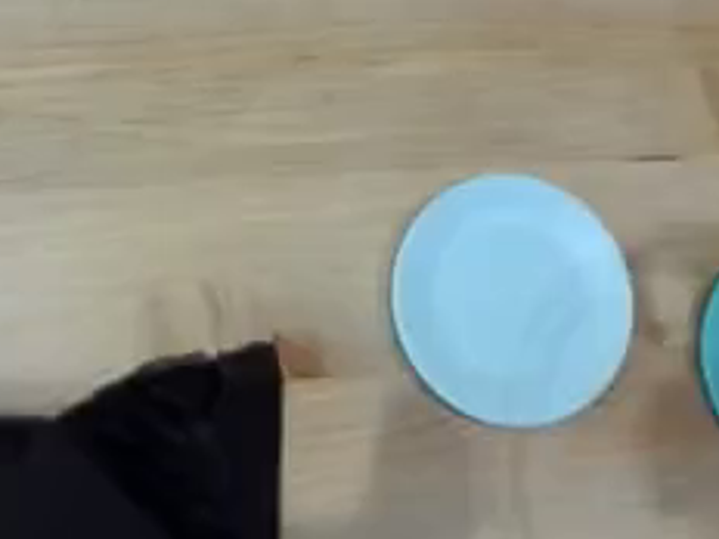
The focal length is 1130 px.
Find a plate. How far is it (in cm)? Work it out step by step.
Location: (509, 295)
Opposite edges: (511, 175), (511, 425)
Apparent size = 425 - 175 = 250 px
Real size ≈ 11.5 cm
Distance from the camera = focal length × real size / apparent size = 1130 × 11.5 / 250 = 52.0 cm
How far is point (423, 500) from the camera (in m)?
0.491
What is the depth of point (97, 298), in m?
0.477
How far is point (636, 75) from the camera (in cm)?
54.8
